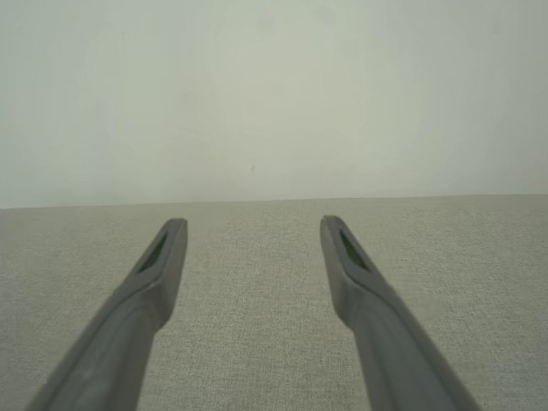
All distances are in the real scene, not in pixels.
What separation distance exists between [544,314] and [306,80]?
44.9 centimetres

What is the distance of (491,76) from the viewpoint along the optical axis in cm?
52.3

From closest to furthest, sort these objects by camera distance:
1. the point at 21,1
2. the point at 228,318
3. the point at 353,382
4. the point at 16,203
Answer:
the point at 353,382 → the point at 228,318 → the point at 21,1 → the point at 16,203

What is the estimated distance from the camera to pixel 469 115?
1.796 ft

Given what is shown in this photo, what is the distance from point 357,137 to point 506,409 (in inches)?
18.15

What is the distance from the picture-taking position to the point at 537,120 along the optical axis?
0.537m

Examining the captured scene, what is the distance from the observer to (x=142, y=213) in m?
0.464

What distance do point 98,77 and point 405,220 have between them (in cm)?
56.6

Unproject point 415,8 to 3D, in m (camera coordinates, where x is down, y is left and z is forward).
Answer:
(-0.289, -0.208, 0.501)

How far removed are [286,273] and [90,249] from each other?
0.230 m

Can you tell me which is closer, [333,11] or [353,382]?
[353,382]

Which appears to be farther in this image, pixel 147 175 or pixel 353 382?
pixel 147 175

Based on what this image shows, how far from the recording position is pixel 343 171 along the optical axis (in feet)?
1.998

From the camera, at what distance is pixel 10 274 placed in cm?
33.9

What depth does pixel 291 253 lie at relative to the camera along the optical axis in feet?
1.110

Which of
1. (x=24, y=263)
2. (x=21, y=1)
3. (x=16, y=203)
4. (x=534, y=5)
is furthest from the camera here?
(x=16, y=203)

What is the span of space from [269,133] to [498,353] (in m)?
0.469

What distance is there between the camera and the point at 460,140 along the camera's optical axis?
564 millimetres

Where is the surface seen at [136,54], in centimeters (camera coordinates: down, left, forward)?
(-25.9, 23.6, 57.3)

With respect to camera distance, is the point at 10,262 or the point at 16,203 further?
the point at 16,203

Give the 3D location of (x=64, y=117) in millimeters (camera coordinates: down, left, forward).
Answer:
(-169, 402, 633)

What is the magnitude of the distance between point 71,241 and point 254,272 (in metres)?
0.243

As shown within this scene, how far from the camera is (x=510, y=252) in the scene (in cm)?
31.9
